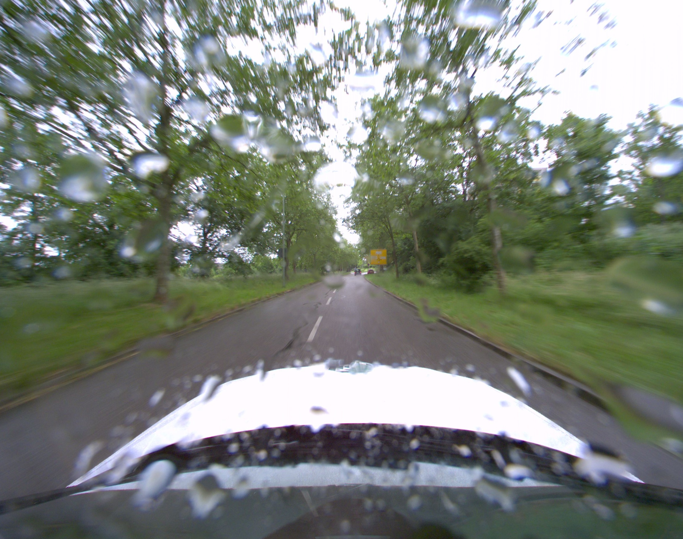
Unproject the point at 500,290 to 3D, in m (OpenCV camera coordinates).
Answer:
(5.15, 0.76, 8.52)

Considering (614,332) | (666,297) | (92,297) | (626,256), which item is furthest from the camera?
(626,256)

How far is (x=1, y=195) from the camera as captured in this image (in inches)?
359

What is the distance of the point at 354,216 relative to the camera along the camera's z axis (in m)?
30.2

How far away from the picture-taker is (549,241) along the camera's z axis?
11.6 m

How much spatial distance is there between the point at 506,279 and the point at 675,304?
4082 mm

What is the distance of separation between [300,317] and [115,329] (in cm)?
469

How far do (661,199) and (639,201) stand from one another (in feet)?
4.67

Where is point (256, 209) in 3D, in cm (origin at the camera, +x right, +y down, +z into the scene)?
(-512, -328, 1463)

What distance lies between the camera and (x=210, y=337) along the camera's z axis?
6.44 meters

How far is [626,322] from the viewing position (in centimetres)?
515

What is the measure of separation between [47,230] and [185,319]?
26.1 m

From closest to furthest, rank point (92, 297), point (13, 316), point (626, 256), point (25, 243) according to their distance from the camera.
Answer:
1. point (13, 316)
2. point (92, 297)
3. point (626, 256)
4. point (25, 243)

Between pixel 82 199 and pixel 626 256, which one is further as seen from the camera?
pixel 82 199

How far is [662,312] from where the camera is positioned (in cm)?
465

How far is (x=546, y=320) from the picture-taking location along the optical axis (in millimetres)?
5576

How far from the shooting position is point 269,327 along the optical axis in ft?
23.3

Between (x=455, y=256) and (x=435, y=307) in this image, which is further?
(x=455, y=256)

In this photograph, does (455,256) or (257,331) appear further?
(455,256)

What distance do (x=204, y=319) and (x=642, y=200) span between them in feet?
109

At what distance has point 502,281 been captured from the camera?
8555mm

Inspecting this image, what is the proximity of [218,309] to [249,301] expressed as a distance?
2717mm

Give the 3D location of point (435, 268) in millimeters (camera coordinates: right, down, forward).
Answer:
(7638, 1, 21959)
